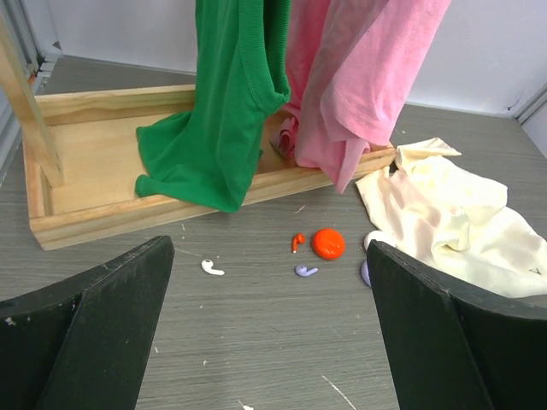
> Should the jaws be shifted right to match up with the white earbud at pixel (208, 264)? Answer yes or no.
no
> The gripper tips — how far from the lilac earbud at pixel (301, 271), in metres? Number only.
0.330
